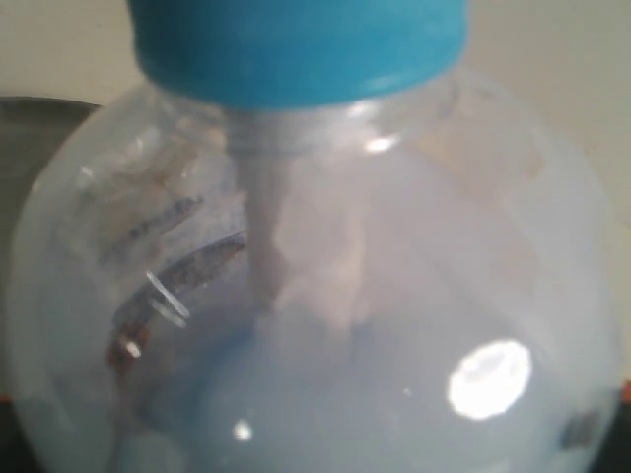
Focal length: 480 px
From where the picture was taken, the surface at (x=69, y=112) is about 13.0 inches away.
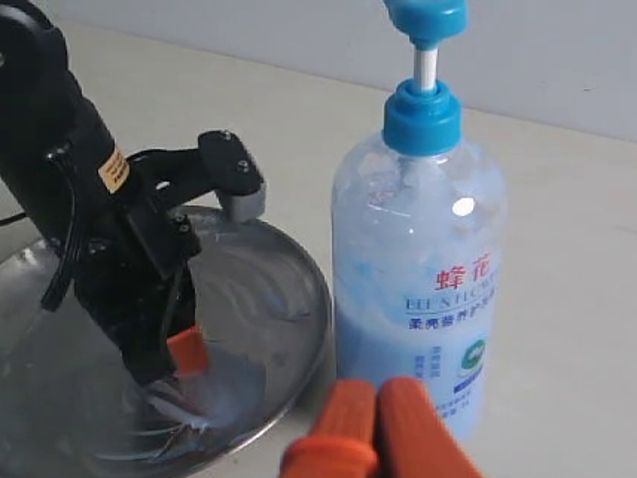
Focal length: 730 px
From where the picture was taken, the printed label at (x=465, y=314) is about 14.5 inches away.
